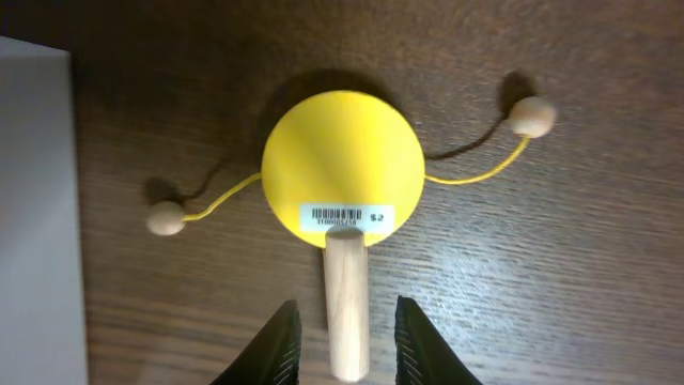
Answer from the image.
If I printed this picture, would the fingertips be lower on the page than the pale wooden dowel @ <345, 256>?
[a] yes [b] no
[a] yes

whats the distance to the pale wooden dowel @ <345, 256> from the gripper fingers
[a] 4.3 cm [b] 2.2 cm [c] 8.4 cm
[b] 2.2 cm

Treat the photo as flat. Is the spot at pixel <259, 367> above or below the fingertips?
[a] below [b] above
[a] below

